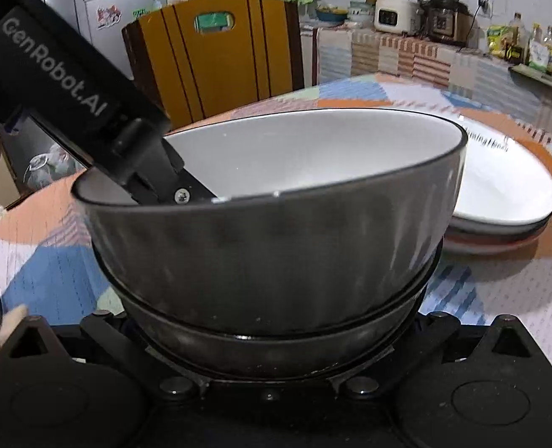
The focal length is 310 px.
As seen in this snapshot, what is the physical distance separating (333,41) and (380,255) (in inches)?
67.97

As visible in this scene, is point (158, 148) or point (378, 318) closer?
point (378, 318)

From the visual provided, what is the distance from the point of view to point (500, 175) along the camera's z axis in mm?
236

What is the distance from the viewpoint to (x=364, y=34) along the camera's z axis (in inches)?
51.03

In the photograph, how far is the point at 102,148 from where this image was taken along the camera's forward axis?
0.074 meters

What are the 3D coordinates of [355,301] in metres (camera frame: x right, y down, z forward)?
(0.015, 0.015, 0.057)

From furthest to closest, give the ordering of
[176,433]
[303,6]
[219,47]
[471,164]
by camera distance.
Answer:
[303,6] > [219,47] > [471,164] > [176,433]

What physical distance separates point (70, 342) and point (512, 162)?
0.341 m

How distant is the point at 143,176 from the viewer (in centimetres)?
8.3

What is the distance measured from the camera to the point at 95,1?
855 millimetres

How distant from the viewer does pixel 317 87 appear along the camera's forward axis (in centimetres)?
54.1

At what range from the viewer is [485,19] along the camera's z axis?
106.8 centimetres

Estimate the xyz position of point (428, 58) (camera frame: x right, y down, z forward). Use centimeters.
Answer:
(66.3, -71.3, 110.2)

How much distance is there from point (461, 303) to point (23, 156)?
1.844 metres

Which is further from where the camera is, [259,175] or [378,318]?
[259,175]

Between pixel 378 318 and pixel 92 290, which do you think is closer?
pixel 378 318

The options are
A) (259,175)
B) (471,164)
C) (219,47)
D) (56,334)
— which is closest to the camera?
(56,334)

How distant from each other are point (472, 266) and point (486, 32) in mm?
1650

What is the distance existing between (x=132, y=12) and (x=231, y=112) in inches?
38.93

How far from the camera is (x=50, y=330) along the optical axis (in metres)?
0.067

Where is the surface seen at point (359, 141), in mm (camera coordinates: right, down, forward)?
(37, -36, 130)

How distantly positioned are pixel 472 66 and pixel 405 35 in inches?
18.41

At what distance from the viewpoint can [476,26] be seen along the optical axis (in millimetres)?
1131
